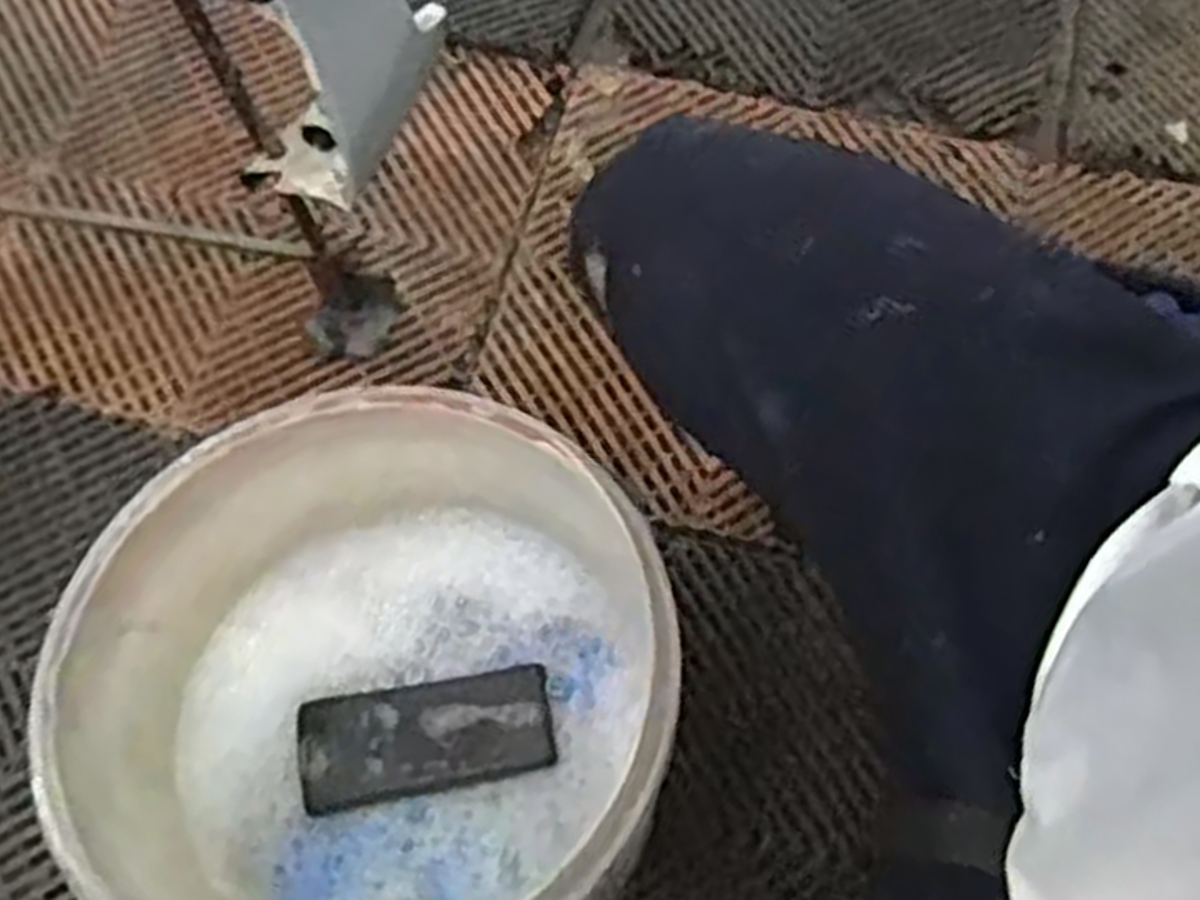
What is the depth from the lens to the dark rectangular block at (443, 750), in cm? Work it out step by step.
Edge pixels: (296, 761), (552, 719)
Real size across the view ≈ 14.9 cm
Size in pixels = √((552 - 296)² + (761 - 719)²) = 259 px
Focal length ≈ 1280 px
Depth = focal length · real size / size in pixels = 1280 · 14.9 / 259 = 73.6 cm
